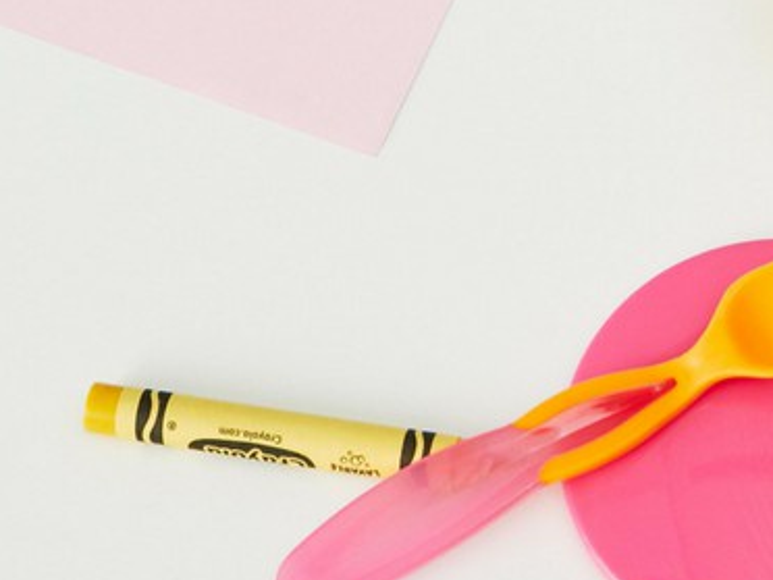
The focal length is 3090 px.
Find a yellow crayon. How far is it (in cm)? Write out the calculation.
Location: (256, 431)
Edge pixels: (86, 410), (454, 443)
Size in pixels = sqrt((454 - 86)^2 + (443 - 410)^2) = 369 px
Physical size ≈ 8.5 cm
Distance from the camera = focal length * physical size / size in pixels = 3090 * 8.5 / 369 = 71.2 cm
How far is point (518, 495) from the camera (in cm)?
71.2
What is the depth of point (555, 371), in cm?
73.0
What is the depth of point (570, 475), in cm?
71.3
